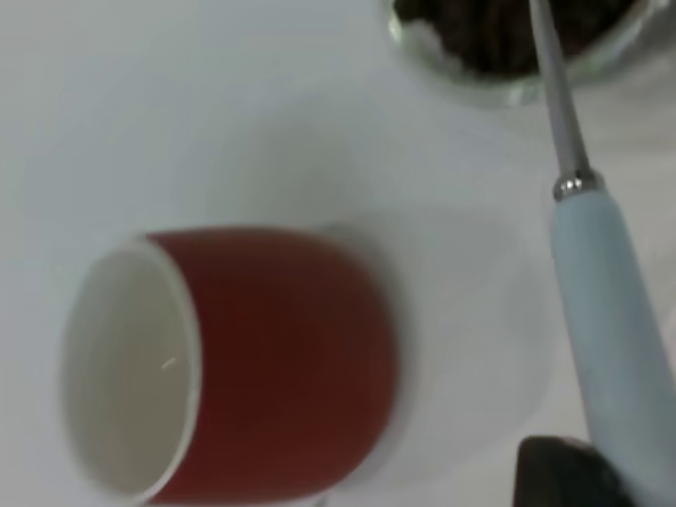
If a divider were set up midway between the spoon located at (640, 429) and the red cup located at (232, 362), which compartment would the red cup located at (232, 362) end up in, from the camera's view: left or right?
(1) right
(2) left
2
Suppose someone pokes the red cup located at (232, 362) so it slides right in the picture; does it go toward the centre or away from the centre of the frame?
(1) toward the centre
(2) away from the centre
1
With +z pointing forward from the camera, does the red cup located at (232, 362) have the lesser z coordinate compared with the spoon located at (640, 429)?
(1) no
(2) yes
1
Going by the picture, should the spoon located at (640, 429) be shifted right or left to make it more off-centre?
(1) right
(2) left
1
